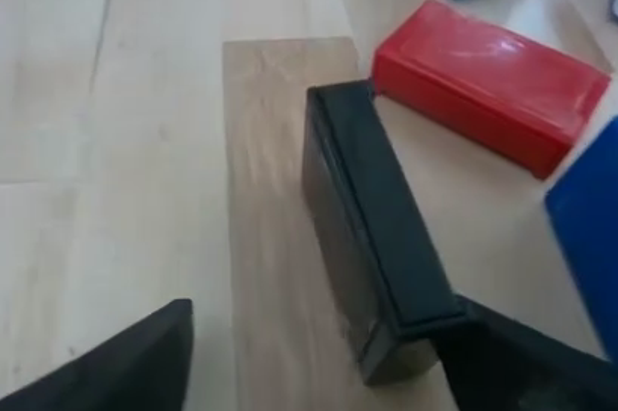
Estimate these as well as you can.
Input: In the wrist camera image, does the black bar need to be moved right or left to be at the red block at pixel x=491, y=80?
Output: right
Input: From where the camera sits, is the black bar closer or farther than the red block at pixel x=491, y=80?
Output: closer
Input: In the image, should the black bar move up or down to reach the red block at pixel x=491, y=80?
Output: up
